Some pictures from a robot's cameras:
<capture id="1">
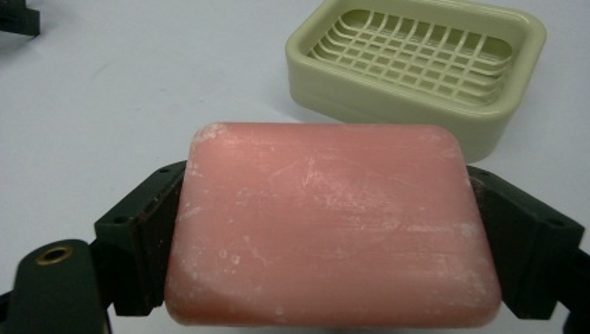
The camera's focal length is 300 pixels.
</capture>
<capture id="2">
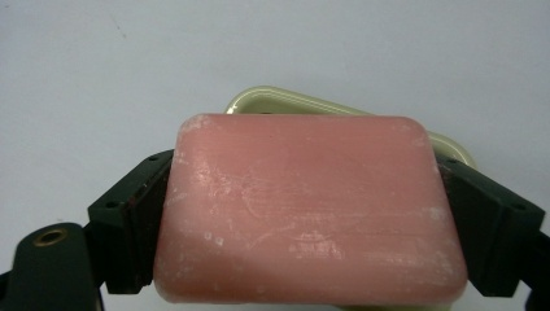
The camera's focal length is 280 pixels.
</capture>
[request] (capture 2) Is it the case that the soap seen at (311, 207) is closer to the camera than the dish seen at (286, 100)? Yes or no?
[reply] Yes.
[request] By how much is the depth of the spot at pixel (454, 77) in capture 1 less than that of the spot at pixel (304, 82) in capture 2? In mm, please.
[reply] 26mm.
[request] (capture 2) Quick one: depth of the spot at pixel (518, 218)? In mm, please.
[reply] About 62mm.
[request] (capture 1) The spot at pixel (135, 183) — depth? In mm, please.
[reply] About 177mm.
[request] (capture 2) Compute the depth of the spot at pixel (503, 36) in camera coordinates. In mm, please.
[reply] About 176mm.
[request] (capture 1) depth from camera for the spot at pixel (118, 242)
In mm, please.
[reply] About 63mm.
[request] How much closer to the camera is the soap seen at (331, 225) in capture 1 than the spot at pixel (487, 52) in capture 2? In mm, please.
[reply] 106mm.
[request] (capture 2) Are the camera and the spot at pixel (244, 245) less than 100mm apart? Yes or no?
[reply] Yes.
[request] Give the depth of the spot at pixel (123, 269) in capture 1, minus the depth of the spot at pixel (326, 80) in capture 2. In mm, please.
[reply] -121mm.
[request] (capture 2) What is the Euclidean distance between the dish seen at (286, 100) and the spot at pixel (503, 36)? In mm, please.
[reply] About 149mm.
